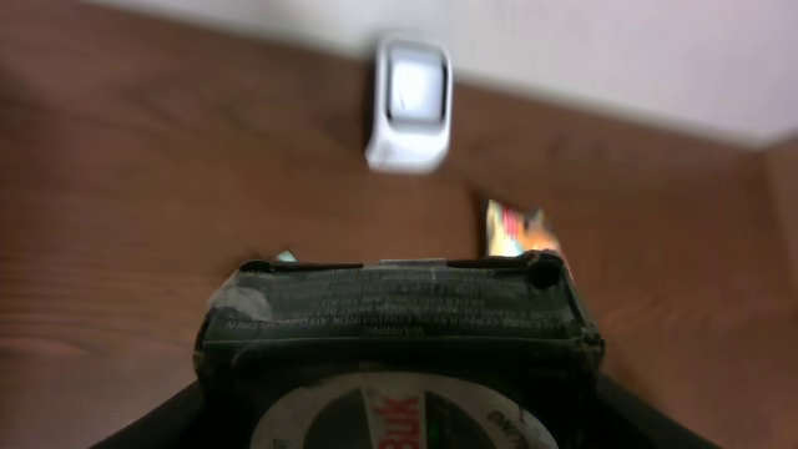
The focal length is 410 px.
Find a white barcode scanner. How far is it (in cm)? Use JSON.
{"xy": [408, 144], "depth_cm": 44.0}
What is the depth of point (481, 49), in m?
0.514
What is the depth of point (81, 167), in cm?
37.3
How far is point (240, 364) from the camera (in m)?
0.064
